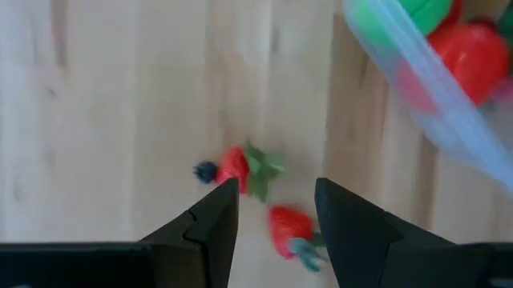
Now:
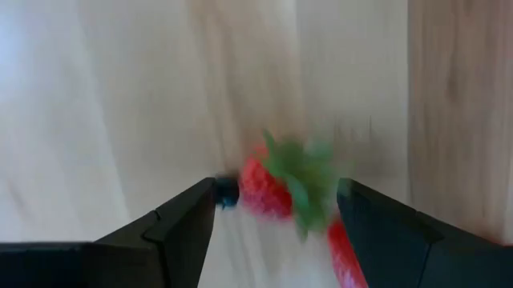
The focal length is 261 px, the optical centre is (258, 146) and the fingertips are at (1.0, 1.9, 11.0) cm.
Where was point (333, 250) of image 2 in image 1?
[275, 225]
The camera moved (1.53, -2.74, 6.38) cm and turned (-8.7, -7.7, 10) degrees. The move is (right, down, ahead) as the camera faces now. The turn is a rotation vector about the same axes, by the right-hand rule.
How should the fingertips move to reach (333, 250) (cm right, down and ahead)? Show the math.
Match in image 1: (275, 225)
Lens distortion: small
Corrected for the turn = (275, 225) rotated by (8.7, 7.7, -10) degrees = (320, 178)
Disparity in y = 178 - 250 = -72 px
Pixels from centre = 178 - 146 = 32 px
Depth = (focal length * move down - pixels from centre * move ahead) / disparity = (261 * (-2.74) - 32 * 6.38) / (-72) = (-715.14 - 204.16) / (-72) = -919.3 / (-72) = 12.8 cm
Right of the camera = (x - centre x) * depth / focal length = (333 - 258) * 12.8 / 261 = 3.7 cm
Down from the camera = (y - centre y) * depth / focal length = (250 - 146) * 12.8 / 261 = 5.1 cm
Offset = (right, down, depth) - fingertips = (3.7, 5.1, 12.8) - (1.0, 1.9, 11.0) = (2.7, 3.2, 1.8) cm
Would closing now pinch that exact spot? no
